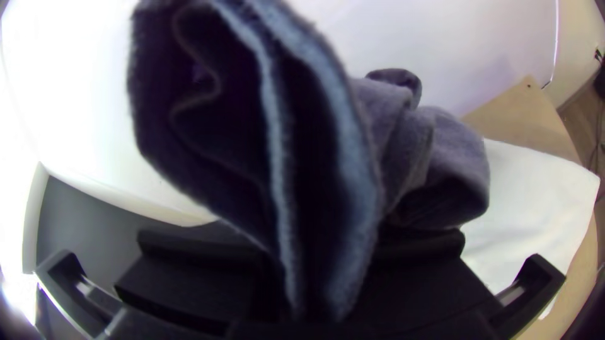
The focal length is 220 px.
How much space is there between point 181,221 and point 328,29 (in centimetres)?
163.5

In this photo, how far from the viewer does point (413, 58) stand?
1.126 ft

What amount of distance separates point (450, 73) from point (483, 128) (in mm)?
151

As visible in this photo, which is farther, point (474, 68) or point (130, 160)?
point (130, 160)

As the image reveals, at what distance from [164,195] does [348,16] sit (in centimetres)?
106.2

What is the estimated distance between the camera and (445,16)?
263mm

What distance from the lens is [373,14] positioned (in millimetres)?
277

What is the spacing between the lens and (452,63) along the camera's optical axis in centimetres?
34.4

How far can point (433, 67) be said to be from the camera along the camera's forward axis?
0.357 m

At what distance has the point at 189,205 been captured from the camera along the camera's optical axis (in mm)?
997

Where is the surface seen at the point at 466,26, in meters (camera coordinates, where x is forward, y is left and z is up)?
(0.271, -0.302, 0.219)

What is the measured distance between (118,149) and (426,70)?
3.017 ft

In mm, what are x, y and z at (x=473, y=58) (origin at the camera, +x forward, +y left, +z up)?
(328, -364, 183)

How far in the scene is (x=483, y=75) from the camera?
1.177 ft

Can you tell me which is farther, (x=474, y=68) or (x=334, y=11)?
(x=474, y=68)

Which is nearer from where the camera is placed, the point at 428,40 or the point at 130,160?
the point at 428,40

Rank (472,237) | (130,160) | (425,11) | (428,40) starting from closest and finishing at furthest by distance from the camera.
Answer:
(472,237)
(425,11)
(428,40)
(130,160)

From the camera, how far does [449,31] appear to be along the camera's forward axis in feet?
0.941

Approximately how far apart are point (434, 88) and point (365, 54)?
0.633ft

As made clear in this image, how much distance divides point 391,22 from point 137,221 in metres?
1.987

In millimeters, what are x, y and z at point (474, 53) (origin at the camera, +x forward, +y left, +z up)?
(317, -361, 190)

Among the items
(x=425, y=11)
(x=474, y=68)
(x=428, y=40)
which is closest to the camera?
(x=425, y=11)

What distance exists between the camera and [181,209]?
108.1cm
